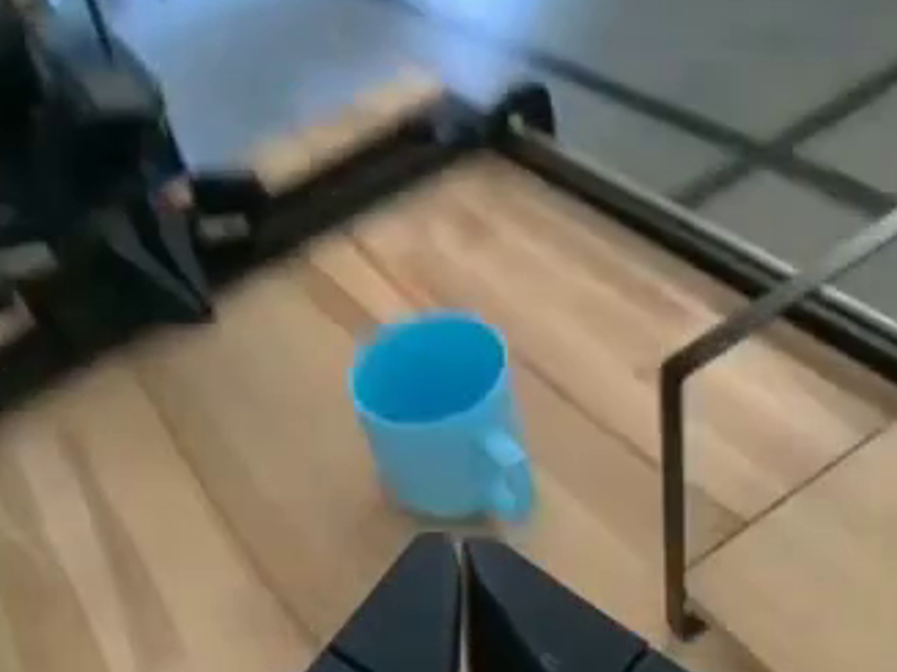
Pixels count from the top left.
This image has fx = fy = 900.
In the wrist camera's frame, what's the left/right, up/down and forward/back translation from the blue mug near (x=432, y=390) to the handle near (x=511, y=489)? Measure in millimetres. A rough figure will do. 39 millimeters to the right, 54 millimeters down and 61 millimeters back
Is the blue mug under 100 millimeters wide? yep
